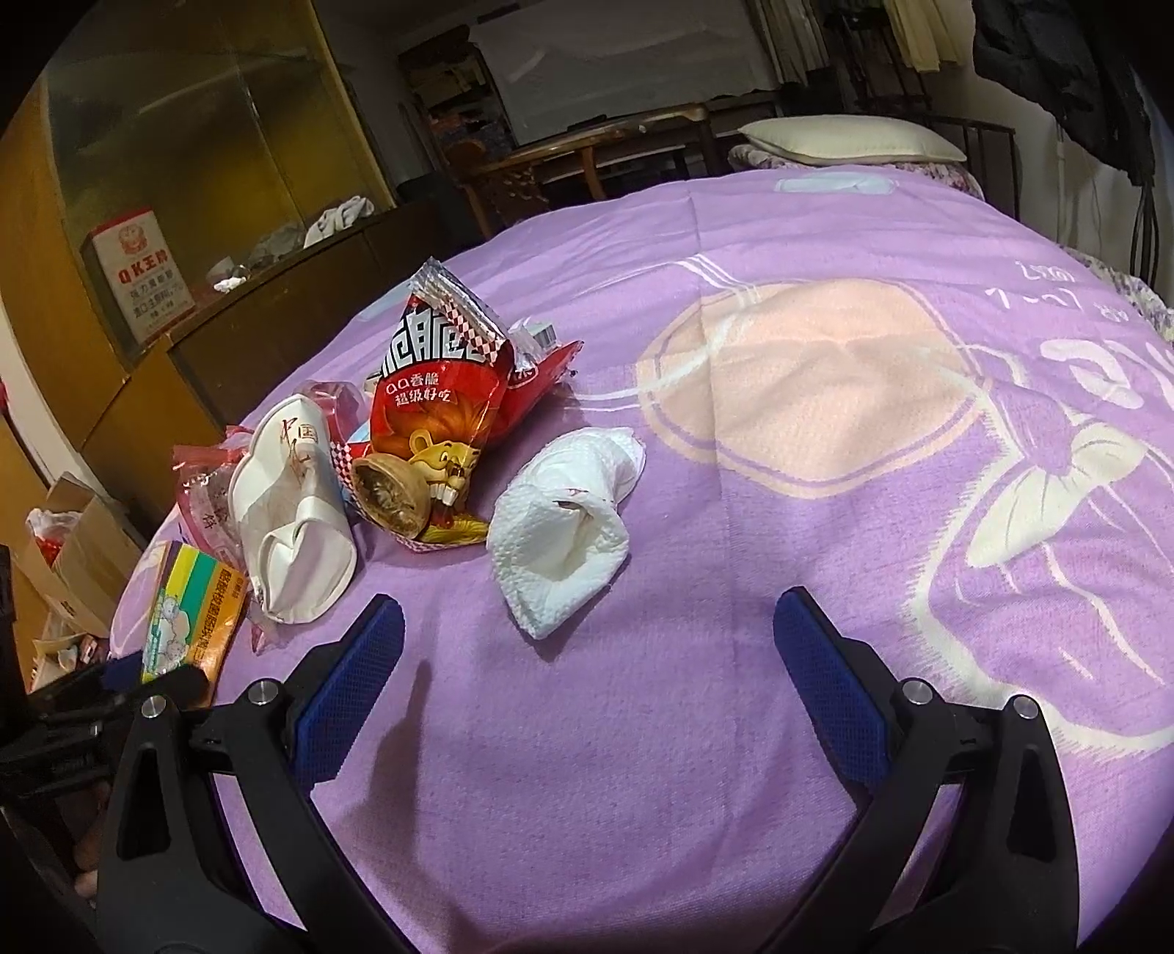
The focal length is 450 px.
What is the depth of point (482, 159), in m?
0.966
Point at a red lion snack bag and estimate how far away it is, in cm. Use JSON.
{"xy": [433, 412], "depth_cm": 14.7}
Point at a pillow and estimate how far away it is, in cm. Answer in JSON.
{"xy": [843, 139], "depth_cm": 85.7}
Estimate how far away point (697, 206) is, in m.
0.406
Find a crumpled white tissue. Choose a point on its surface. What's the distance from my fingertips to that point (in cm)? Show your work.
Where the fingertips would meet: at (592, 593), depth ~ 12.9 cm
Crumpled white tissue: at (565, 514), depth ~ 11.9 cm
Ahead = object depth - fingertip depth = 11.9 - 12.9 = -1.0 cm
Right of the fingertips ~ -0.7 cm
Down from the fingertips ~ -2.4 cm
Straight-line distance = sqrt(ahead**2 + right**2 + down**2) = sqrt((-1.0)**2 + (-0.7)**2 + (-2.4)**2) = 2.7 cm
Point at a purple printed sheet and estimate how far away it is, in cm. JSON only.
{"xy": [843, 455], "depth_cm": 12.5}
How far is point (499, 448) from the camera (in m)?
0.190
